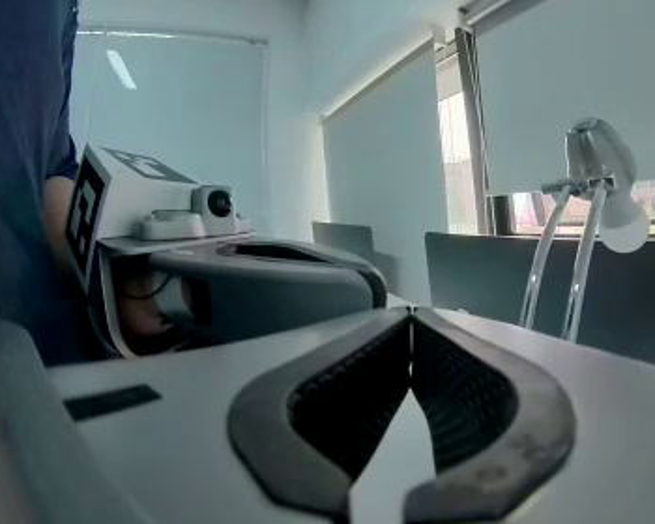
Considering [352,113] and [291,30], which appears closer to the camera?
[352,113]

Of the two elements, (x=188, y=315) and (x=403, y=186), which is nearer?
(x=188, y=315)

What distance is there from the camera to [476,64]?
2.299ft

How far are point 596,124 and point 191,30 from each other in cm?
247.7

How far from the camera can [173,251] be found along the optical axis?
148 millimetres

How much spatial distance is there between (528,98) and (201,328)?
897 mm

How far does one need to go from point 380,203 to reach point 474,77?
75.7 centimetres

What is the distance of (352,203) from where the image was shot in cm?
167.2

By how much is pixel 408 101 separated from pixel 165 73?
1.763 metres

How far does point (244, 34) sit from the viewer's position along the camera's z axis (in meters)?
1.725

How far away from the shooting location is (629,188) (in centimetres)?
12.5

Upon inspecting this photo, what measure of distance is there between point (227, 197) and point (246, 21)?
7.713 ft

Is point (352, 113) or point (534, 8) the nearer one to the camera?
point (534, 8)

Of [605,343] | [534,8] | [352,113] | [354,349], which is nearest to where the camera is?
[354,349]

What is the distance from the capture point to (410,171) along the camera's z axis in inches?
43.25

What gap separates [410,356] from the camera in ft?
0.376

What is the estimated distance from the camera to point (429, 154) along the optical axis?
967 mm

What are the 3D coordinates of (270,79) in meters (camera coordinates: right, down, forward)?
(-0.497, -1.284, 1.849)

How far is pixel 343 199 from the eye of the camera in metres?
1.792

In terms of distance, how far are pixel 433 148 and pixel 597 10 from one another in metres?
0.722

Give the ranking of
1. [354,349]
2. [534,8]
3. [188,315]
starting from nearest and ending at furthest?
[354,349], [188,315], [534,8]

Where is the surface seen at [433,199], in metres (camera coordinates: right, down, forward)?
(0.394, -0.228, 1.002)

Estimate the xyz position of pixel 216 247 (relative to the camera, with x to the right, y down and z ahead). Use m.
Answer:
(-0.062, -0.006, 0.164)
